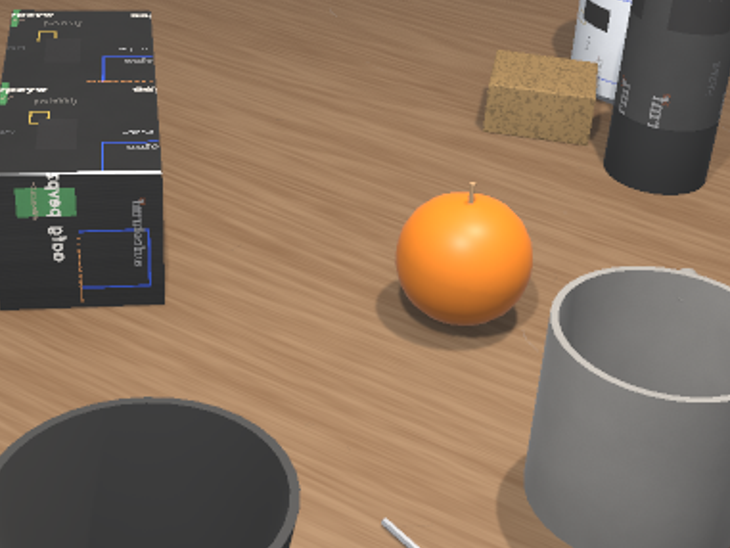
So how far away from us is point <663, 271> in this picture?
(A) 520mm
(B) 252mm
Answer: A
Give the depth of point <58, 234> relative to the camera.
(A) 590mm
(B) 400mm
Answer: A
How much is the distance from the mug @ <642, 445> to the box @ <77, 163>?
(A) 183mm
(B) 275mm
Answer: B
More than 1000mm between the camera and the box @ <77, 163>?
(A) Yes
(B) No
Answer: B
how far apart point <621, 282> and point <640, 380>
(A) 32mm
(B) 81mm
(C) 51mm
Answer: C
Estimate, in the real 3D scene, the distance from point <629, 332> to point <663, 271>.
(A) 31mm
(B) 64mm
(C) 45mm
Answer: A
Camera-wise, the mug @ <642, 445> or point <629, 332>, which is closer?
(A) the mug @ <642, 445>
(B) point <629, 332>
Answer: A
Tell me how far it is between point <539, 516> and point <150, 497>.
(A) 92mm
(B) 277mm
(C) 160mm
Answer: C
